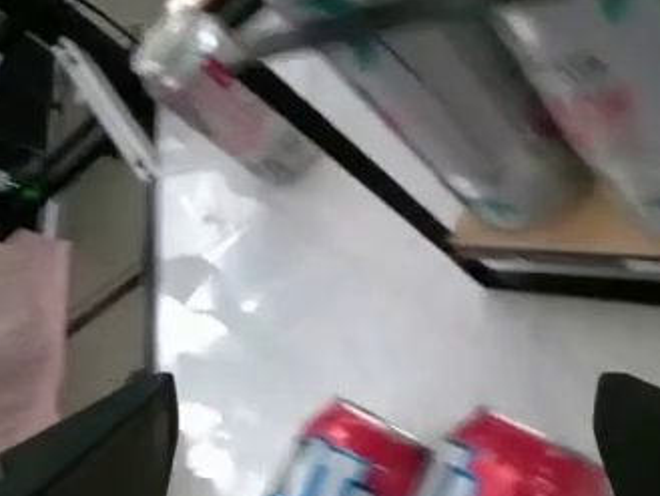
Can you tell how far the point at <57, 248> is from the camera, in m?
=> 2.482
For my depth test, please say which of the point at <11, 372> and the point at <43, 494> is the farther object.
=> point at <11, 372>
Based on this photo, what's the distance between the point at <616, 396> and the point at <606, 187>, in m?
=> 0.143
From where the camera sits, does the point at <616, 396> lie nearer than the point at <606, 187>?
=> yes
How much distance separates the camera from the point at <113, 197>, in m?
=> 2.493
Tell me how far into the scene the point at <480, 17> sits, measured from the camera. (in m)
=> 0.187
